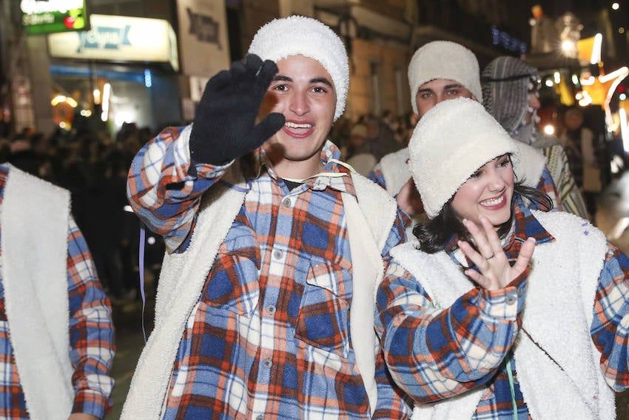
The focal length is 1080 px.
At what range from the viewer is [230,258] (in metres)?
2.76

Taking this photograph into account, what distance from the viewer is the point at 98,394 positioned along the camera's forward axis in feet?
11.4

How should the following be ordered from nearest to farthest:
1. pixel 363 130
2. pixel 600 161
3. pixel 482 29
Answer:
pixel 363 130
pixel 600 161
pixel 482 29

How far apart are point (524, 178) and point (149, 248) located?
7028 mm

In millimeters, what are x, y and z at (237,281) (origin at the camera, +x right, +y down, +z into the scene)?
(-193, 179, 2739)

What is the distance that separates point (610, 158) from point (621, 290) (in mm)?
20969

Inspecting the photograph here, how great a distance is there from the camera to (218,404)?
2.70 metres

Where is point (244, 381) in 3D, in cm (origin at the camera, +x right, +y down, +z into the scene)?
(-17, 43, 270)

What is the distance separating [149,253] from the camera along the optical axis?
10.1m

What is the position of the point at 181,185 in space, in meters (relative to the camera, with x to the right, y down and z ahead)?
(-0.30, -0.06, 2.50)

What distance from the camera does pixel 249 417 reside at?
2683 millimetres

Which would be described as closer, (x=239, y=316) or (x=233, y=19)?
(x=239, y=316)

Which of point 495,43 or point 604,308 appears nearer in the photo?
point 604,308

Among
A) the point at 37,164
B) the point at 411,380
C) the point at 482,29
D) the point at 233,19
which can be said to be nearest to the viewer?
the point at 411,380

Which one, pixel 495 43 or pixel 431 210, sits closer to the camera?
pixel 431 210

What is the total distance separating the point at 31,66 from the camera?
17.1 metres

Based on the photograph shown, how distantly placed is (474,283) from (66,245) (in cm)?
152

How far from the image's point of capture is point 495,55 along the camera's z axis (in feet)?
162

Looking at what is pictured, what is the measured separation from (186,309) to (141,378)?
21 cm

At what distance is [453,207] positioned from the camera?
278cm

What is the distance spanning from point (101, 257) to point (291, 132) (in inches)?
383

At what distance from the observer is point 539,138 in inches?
205

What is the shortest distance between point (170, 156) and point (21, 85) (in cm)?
1499
